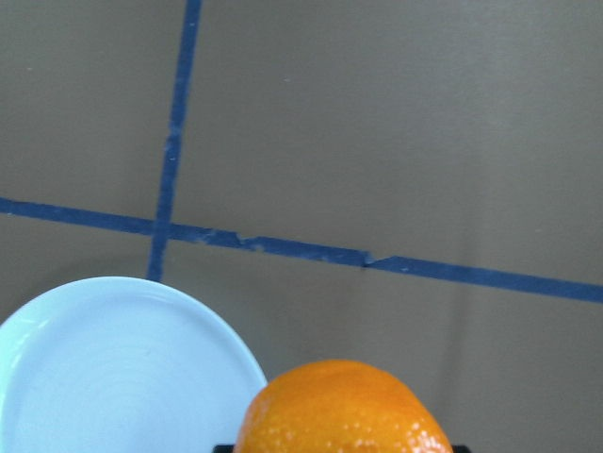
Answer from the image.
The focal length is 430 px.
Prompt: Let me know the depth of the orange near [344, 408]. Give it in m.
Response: 0.137 m

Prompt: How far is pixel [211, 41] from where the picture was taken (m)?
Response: 0.276 m

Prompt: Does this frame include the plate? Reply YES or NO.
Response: YES

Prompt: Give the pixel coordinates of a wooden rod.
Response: I can't tell, because I don't see any wooden rod.

